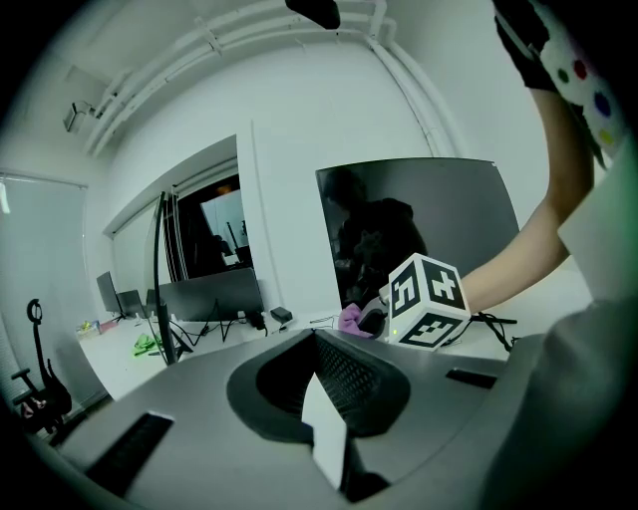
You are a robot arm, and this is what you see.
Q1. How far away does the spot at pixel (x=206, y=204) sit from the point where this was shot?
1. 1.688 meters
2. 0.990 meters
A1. 2

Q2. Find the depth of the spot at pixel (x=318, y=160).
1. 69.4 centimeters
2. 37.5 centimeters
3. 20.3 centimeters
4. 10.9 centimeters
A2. 1

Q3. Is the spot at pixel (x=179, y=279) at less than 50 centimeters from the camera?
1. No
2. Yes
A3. 1

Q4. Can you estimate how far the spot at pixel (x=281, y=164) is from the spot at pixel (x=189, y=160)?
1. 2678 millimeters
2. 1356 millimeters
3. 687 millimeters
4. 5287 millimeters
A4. 3

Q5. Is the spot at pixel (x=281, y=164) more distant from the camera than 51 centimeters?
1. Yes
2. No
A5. 1

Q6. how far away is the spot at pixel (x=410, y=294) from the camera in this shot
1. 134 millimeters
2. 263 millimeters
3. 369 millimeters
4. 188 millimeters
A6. 1

